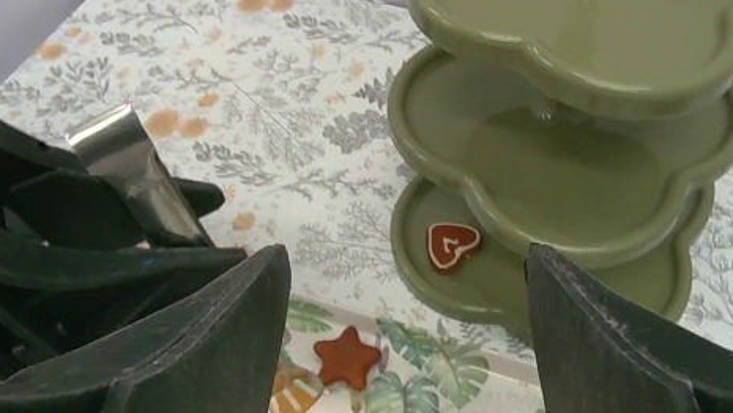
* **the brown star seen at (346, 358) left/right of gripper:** left
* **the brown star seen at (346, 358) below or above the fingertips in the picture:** below
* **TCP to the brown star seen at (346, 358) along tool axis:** 11.7cm
